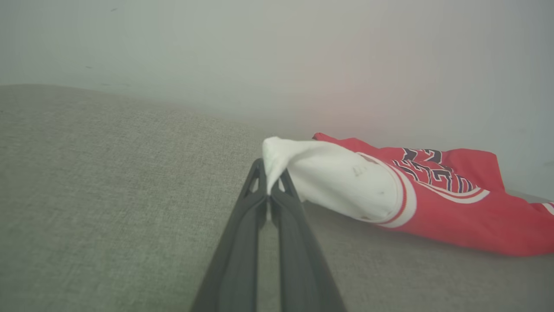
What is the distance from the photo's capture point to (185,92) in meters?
0.390

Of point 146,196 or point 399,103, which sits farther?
point 399,103

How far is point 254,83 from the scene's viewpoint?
14.73 inches

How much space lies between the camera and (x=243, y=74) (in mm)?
364

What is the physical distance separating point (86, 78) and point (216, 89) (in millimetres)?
248

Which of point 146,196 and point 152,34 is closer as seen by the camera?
point 146,196

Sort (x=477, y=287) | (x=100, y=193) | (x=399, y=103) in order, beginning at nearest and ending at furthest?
(x=100, y=193) < (x=477, y=287) < (x=399, y=103)

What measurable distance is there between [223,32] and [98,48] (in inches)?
8.69

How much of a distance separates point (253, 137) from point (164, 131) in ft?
0.327

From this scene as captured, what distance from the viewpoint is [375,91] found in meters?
0.373

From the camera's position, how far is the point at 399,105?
388 millimetres

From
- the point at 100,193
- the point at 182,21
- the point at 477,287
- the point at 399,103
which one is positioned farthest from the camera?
the point at 399,103

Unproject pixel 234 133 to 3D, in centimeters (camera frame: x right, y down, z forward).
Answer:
(-5.0, -1.9, 25.8)

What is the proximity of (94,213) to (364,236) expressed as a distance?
216 millimetres

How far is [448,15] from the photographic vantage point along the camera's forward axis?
0.293m

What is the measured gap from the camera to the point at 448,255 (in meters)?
0.206

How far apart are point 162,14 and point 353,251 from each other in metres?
0.398

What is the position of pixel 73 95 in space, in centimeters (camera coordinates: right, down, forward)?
(-23.3, -6.3, 23.4)

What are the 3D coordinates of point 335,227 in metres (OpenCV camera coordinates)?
(0.054, 0.070, 0.189)

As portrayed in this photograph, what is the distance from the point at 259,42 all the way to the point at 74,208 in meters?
0.305

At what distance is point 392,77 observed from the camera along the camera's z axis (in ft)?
1.166

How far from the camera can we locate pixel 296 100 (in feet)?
1.279

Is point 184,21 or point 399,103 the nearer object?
point 184,21
